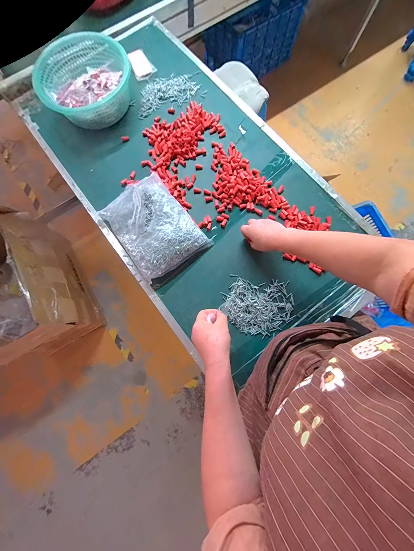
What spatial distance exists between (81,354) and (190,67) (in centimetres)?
144.7

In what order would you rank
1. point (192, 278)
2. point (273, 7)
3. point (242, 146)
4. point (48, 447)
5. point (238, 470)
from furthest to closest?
point (273, 7), point (48, 447), point (242, 146), point (192, 278), point (238, 470)

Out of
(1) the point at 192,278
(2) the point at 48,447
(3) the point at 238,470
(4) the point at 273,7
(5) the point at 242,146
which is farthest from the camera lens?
(4) the point at 273,7

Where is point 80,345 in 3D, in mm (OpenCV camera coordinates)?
(-735, 408, 1243)

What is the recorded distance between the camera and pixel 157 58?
29.80 inches

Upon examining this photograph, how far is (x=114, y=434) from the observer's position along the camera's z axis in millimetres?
1182

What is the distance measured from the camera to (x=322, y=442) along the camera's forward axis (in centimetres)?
19.3

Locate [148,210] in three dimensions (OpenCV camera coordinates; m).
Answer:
(-0.154, -0.170, 0.560)

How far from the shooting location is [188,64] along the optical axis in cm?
73.3

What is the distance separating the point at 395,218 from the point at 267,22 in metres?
1.561

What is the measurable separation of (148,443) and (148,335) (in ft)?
1.877

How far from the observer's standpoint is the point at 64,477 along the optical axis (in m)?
1.087

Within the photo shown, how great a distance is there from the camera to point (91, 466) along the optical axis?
44.08 inches

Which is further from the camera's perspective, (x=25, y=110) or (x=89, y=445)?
(x=89, y=445)

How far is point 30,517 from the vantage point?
1193 millimetres

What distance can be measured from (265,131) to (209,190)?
274 millimetres

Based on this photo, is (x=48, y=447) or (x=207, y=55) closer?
(x=48, y=447)

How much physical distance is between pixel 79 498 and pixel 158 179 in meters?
1.533

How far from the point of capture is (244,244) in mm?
600

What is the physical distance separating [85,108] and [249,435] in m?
0.927

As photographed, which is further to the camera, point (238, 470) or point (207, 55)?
point (207, 55)

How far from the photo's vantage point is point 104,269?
1.357m

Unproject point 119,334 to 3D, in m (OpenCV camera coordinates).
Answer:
(-0.522, 0.354, 1.274)
